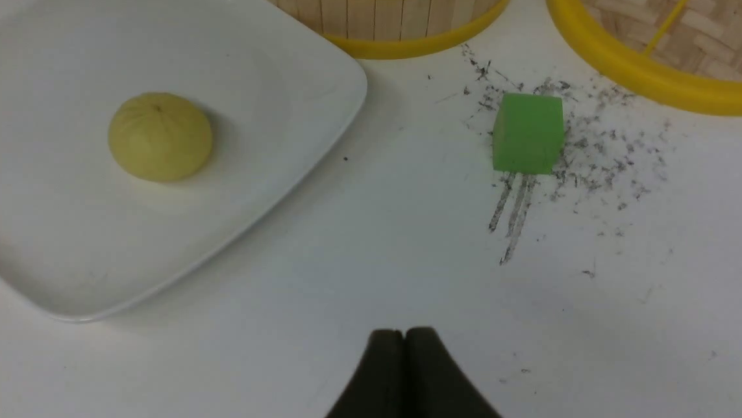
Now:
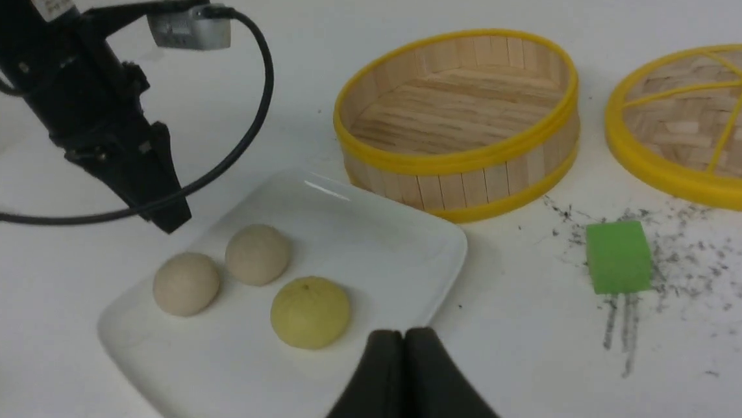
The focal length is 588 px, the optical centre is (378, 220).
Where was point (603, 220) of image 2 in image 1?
[520, 86]
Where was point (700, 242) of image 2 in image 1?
[613, 130]
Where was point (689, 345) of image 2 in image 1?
[574, 241]
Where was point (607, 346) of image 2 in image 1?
[491, 228]
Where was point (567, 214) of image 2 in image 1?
[483, 71]
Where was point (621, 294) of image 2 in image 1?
[519, 174]
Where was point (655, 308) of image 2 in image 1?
[550, 195]
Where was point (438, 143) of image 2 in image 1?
out of view
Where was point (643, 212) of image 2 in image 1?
[564, 85]
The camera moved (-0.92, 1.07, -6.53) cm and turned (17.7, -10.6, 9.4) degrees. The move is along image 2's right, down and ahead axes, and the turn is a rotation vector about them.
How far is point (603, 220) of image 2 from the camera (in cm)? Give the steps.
Same point in image 1: (520, 86)
Lens distortion: small
Without the rotation = (520, 86) rotated by (-17.7, 10.6, -9.4) degrees = (626, 236)
Disparity in x = 626 - 603 = 23 px
Pixels from centre = 626 - 378 = 248 px
Depth = (focal length * move right - pixels from centre * move ahead) / disparity = (588 * (-0.92) - 248 * (-6.53)) / 23 = (-540.96 - (-1619.44)) / 23 = 1078.48 / 23 = 46.9 cm
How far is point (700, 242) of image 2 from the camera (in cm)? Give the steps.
Same point in image 1: (613, 130)
Lens distortion: small
Without the rotation = (613, 130) rotated by (-17.7, 10.6, -9.4) degrees = (743, 263)
Disparity in x = 743 - 700 = 43 px
Pixels from centre = 743 - 378 = 365 px
Depth = (focal length * move right - pixels from centre * move ahead) / disparity = (588 * (-0.92) - 365 * (-6.53)) / 43 = (-540.96 - (-2383.45)) / 43 = 1842.49 / 43 = 42.8 cm
